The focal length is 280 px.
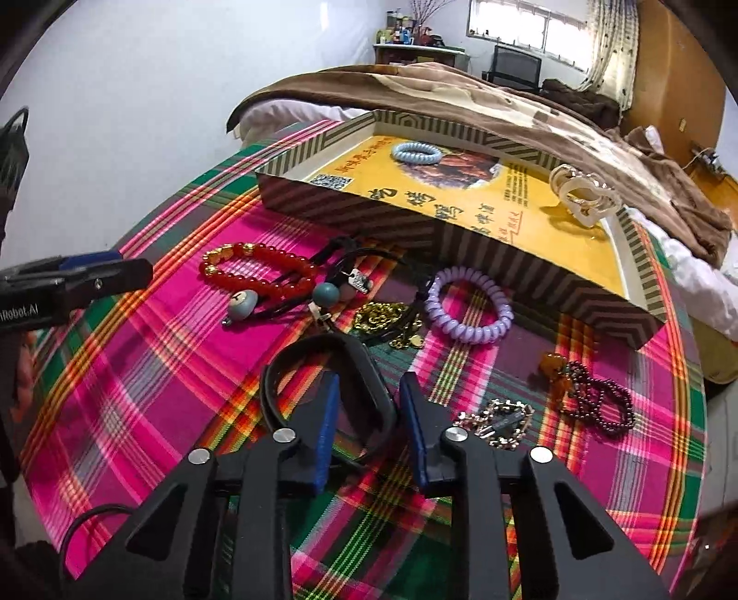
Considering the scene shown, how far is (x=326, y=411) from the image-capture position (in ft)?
0.293

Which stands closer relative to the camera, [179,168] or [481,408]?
[481,408]

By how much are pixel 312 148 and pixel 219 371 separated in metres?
0.223

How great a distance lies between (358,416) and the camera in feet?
0.398

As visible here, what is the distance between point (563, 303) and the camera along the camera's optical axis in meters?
0.148

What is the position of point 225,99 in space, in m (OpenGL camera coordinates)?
(-0.705, 1.047, -0.994)

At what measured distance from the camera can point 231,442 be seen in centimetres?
11.1

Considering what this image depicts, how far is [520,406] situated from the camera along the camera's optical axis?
4.68 inches

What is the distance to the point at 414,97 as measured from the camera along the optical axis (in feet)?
2.103

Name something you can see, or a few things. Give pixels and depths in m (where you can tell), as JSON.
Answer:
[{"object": "gold chain", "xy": [383, 319]}, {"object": "yellow-lined striped box", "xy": [351, 217], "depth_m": 0.184}, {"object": "purple coil tie", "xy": [468, 305]}, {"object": "silver chain", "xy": [498, 423]}, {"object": "blue coil tie", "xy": [415, 153]}, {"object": "black band", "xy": [283, 366]}]

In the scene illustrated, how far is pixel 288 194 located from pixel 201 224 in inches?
3.59

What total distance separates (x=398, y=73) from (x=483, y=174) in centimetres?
88.5

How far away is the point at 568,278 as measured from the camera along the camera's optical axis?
13.3cm

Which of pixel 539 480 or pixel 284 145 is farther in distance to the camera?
pixel 284 145

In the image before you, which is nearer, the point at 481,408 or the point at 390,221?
the point at 481,408

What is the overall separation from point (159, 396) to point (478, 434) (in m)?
0.165

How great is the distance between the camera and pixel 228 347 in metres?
0.141

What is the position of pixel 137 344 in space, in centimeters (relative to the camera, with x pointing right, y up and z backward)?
(-14.9, -2.2, -13.9)
